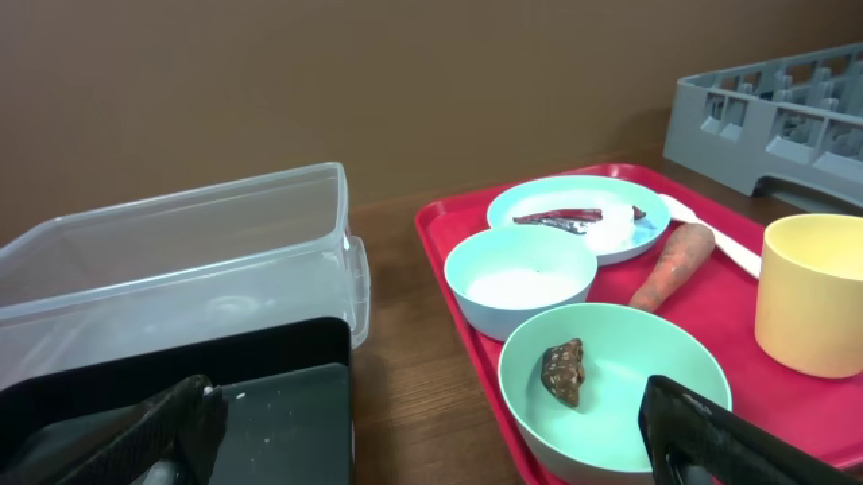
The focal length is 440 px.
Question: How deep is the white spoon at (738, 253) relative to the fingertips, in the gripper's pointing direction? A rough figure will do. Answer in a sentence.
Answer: It's 27 cm.

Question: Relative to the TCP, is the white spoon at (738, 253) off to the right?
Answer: Yes

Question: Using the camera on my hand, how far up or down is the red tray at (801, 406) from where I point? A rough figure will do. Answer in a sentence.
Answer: That's 13 cm down, gripper frame.

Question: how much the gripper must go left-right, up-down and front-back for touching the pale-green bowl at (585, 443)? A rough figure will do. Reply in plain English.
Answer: 9 cm right, 15 cm down and 11 cm forward from the fingertips.

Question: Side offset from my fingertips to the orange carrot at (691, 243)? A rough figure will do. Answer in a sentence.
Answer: That's 22 cm right.

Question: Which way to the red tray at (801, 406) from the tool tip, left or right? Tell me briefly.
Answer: Right, as far as I can tell.

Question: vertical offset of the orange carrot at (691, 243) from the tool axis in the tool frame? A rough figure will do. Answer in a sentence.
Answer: The up/down offset of the orange carrot at (691, 243) from the tool axis, in the gripper's frame, is 9 cm down.

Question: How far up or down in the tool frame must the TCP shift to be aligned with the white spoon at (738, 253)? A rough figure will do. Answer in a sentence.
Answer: The up/down move of the end effector in its own frame that lines it up with the white spoon at (738, 253) is 10 cm down.

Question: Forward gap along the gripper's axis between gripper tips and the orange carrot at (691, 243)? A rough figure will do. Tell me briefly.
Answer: 26 cm more.

